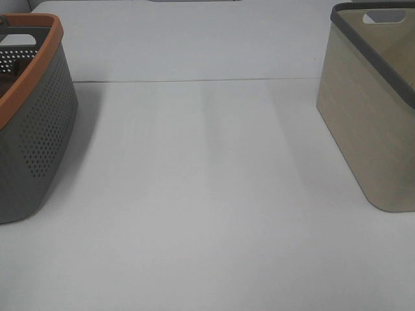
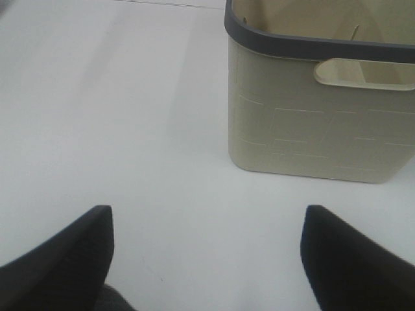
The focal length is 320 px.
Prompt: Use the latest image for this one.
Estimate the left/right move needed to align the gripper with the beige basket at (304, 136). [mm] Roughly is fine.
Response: 106 mm right

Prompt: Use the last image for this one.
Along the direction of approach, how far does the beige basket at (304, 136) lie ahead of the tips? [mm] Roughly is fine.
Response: 216 mm

